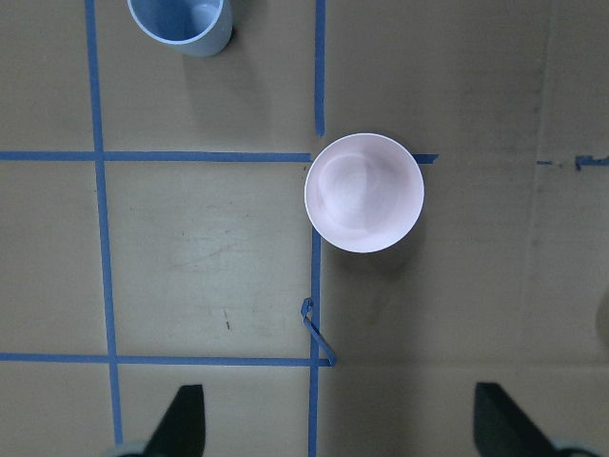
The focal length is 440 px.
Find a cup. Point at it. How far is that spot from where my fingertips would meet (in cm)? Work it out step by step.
Where the fingertips would meet: at (341, 388), depth ~ 16.0 cm
Cup: at (364, 190), depth ~ 48.1 cm
Ahead = object depth - fingertip depth = 48.1 - 16.0 = 32.1 cm
Right of the fingertips ~ 5.0 cm
Down from the fingertips ~ -9.9 cm
Distance = sqrt(ahead**2 + right**2 + down**2) = sqrt(32.1**2 + 5.0**2 + (-9.9)**2) = 34.0 cm
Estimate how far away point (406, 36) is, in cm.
45.5
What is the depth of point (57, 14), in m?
0.456
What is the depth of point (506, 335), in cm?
51.3
